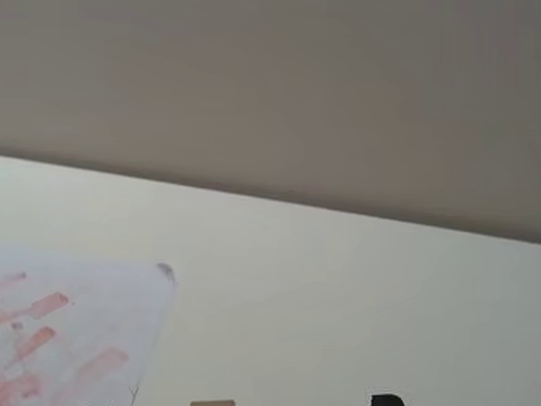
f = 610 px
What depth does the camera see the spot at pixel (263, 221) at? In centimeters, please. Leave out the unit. 38.7
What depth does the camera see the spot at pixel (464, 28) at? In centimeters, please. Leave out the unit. 33.2
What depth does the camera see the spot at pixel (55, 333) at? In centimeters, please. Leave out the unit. 31.3
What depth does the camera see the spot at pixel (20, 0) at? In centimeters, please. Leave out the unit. 38.6
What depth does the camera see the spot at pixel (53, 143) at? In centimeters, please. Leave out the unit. 44.6
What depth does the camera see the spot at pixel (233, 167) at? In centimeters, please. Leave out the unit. 41.8
